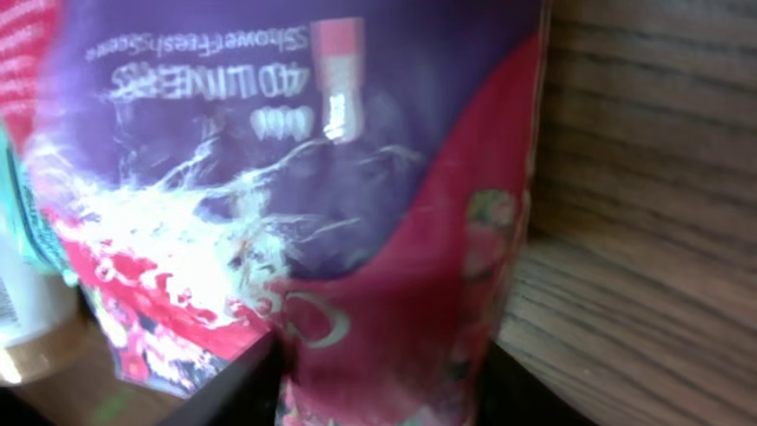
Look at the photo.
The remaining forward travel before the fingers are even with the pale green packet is 5.4cm.
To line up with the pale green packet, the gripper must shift left.
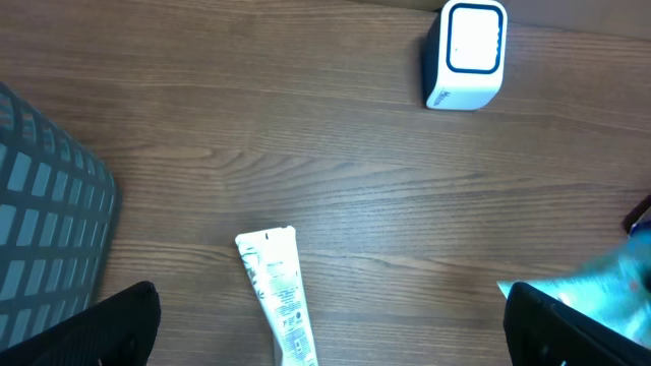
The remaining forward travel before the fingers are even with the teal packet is 11.6cm.
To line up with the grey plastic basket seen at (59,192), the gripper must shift left.
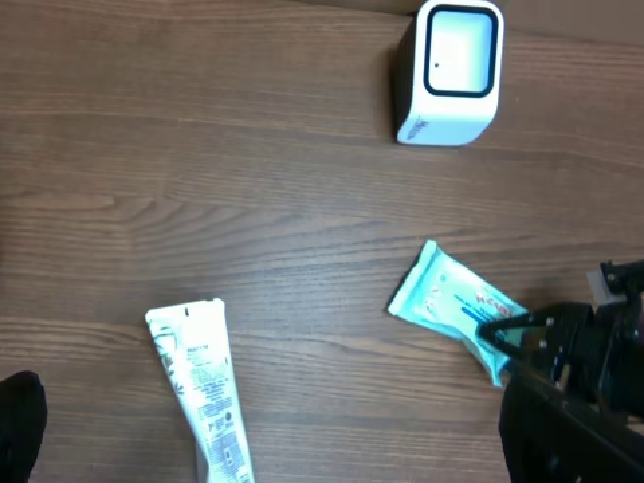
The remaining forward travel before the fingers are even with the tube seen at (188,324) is 24.3cm.
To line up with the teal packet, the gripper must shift right.
